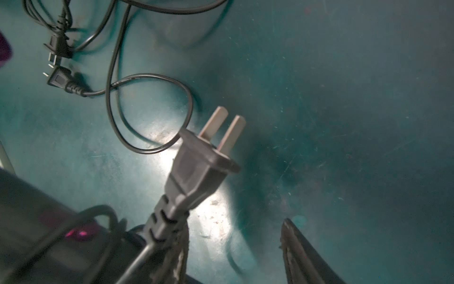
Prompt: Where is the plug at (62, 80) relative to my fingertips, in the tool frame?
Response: Left by 23.2 cm; up by 5.7 cm; forward by 16.1 cm.

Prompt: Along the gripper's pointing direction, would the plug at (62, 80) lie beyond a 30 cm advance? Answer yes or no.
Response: No.

